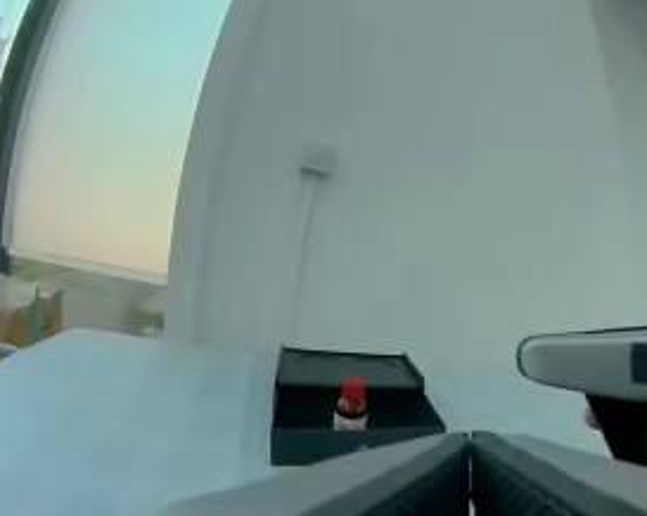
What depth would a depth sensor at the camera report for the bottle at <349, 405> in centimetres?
about 48.5cm

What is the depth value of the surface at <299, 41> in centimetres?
about 105.6cm

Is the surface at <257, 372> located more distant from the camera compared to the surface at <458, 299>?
nope

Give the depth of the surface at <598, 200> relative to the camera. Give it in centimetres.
about 109.9cm

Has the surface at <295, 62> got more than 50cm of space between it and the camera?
yep

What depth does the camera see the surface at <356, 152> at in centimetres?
about 109.1cm

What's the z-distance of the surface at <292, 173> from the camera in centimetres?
about 109.7cm

